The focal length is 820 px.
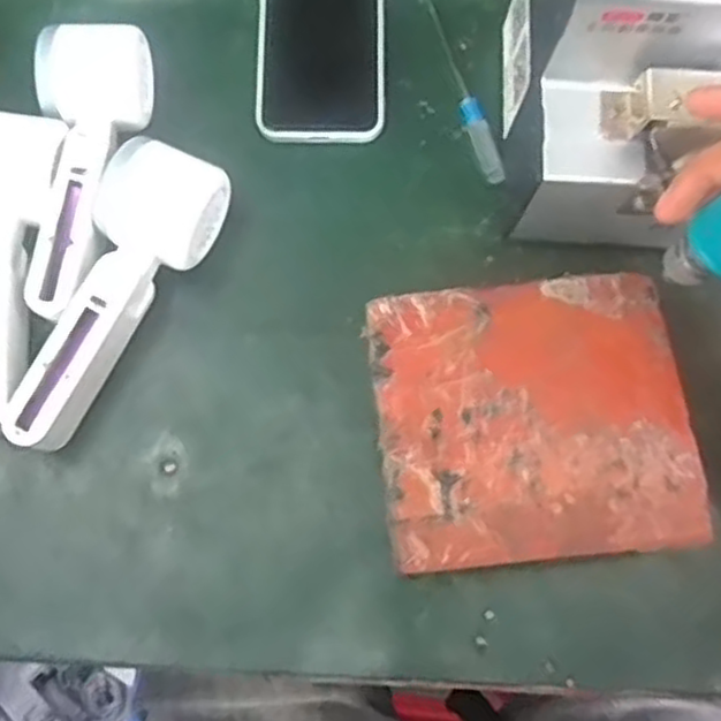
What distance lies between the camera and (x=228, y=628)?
0.406 m

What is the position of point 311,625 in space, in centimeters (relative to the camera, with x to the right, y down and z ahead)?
(-2.5, 12.7, 40.9)

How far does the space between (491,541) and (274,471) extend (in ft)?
0.380

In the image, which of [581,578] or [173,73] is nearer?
[581,578]

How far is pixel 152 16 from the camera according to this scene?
1.571 ft

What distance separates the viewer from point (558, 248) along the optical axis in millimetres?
464

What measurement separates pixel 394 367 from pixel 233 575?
0.130 m

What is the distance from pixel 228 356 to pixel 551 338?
0.167 m

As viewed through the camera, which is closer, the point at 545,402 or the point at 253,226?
the point at 545,402

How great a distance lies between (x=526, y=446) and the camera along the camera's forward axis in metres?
0.392

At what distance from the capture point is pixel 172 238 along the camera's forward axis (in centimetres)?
41.9

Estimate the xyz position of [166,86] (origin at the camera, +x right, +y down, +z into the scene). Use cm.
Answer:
(-11.6, -16.3, 47.0)

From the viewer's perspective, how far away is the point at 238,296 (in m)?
0.444

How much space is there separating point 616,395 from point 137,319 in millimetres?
242

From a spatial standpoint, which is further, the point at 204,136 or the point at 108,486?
the point at 204,136

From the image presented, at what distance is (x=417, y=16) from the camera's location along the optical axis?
0.488m

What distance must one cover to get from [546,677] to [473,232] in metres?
0.228

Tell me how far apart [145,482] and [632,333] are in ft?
0.832

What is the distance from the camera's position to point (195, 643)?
0.402 metres

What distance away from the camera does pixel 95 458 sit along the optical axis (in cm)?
42.3

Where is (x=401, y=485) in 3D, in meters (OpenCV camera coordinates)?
(0.018, 0.057, 0.389)
